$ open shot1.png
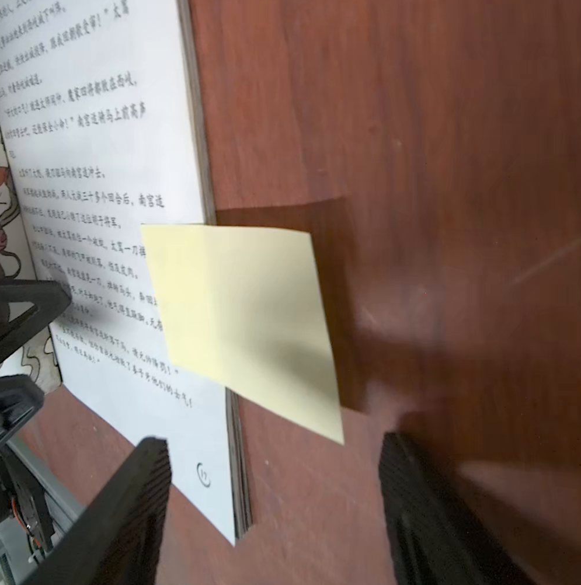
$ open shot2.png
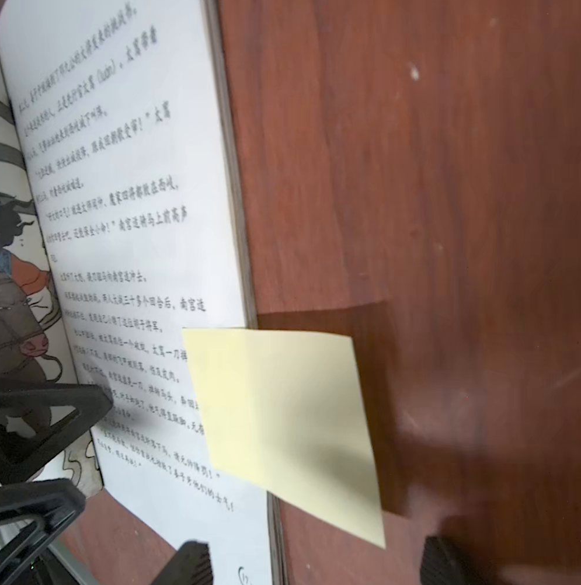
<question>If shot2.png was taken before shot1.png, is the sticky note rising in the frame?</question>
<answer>yes</answer>
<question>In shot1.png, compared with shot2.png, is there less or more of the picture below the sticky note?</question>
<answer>more</answer>
